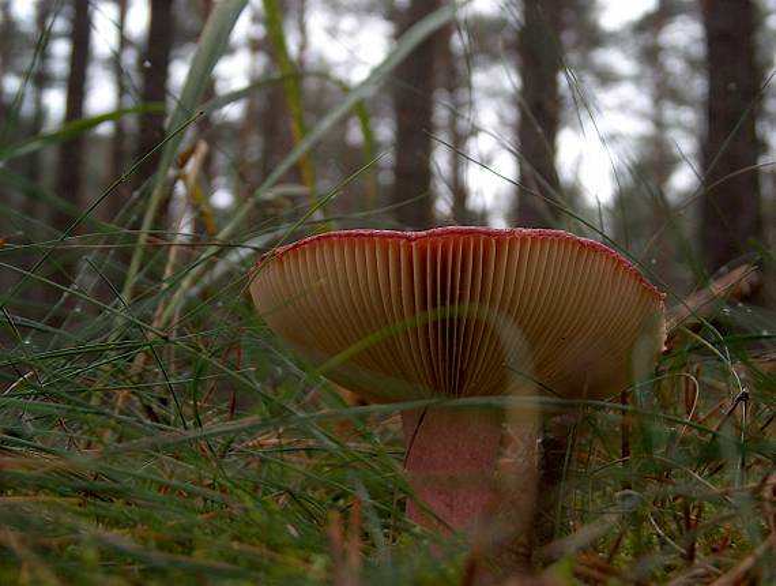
Before I go further, how long is the mushroom cap? Report lengths in centimeters. Answer: about 8.4 cm
Could you work out the distance between the mushroom cap at x=463, y=312 and the mushroom stem at x=451, y=464? Report lengths in centimeters. Answer: about 3.5 cm
To pick up the mushroom stem at x=451, y=464, how wide is it across? Report lengths in centimeters. Answer: about 2.0 cm
what is distance of the mushroom stem at x=451, y=464 to the camera
Report lengths in centimeters. Answer: about 24.9 cm
